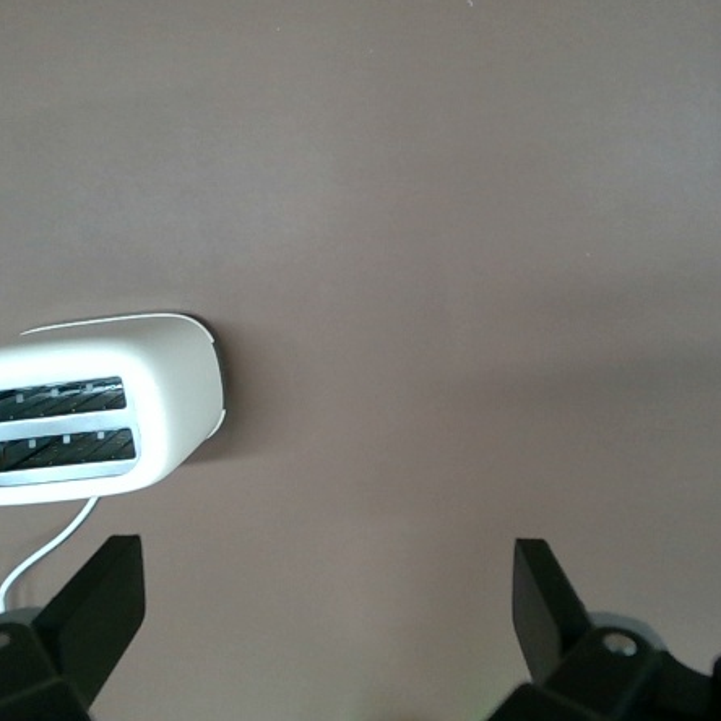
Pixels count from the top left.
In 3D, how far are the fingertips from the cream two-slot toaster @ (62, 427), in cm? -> 41.8
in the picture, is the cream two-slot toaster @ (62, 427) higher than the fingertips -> yes
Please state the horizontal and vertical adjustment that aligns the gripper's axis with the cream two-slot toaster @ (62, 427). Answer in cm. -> 23.8 to the left, then 4.1 down
